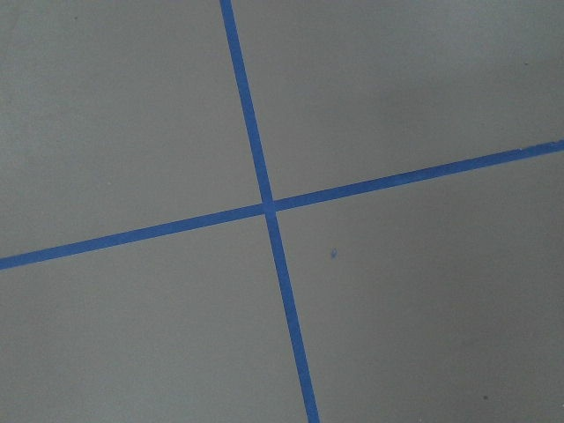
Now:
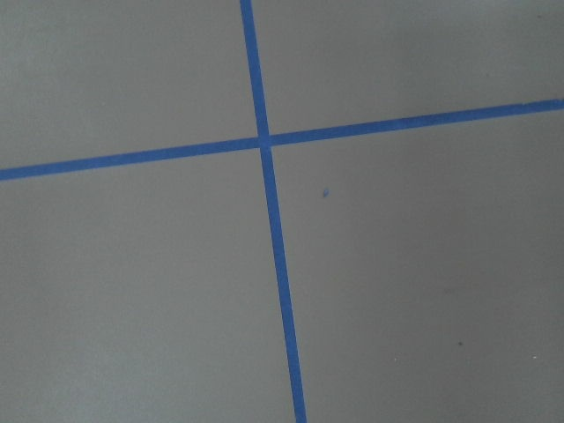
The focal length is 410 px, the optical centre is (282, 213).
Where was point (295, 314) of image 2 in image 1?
[314, 380]
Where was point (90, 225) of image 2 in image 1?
[101, 304]
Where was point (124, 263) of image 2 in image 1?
[137, 341]
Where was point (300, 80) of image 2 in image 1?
[299, 145]
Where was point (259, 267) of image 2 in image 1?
[273, 334]
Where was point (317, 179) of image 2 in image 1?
[324, 240]
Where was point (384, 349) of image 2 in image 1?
[409, 409]
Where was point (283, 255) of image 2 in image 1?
[296, 319]
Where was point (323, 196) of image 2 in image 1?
[332, 257]
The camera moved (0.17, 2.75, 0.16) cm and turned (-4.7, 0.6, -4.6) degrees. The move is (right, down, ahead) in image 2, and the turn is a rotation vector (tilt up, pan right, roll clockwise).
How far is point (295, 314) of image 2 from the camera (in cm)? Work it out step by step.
Match in image 1: (314, 380)
Lens distortion: small
With the camera's turn undone = (314, 380) rotated by (4.7, -0.6, 4.6) degrees = (297, 344)
Disparity in y = 344 - 314 = 30 px
Pixels from centre = 344 - 213 = 131 px
Depth = (focal length · move down - pixels from centre · move ahead) / disparity = (410 · 2.75 - 131 · 0.16) / 30 = (1127.5 - 20.96) / 30 = 1106.54 / 30 = 36.9 cm
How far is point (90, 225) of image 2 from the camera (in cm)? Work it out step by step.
Match in image 1: (101, 304)
Lens distortion: small
With the camera's turn undone = (101, 304) rotated by (4.7, -0.6, 4.6) degrees = (93, 255)
Disparity in y = 255 - 225 = 30 px
Pixels from centre = 255 - 213 = 42 px
Depth = (focal length · move down - pixels from centre · move ahead) / disparity = (410 · 2.75 - 42 · 0.16) / 30 = (1127.5 - 6.72) / 30 = 1120.78 / 30 = 37.4 cm
